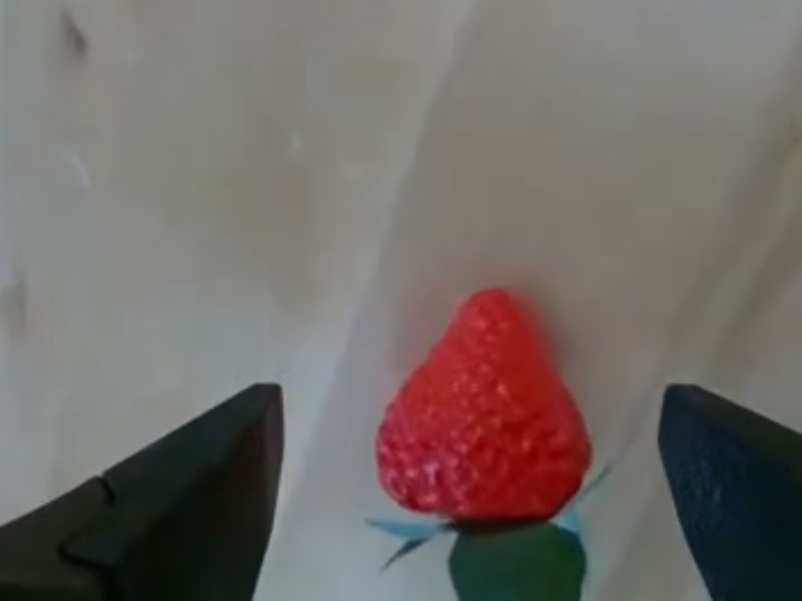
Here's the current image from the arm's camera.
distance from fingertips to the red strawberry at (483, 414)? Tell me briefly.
The gap from the gripper tips to the red strawberry at (483, 414) is around 10 millimetres.
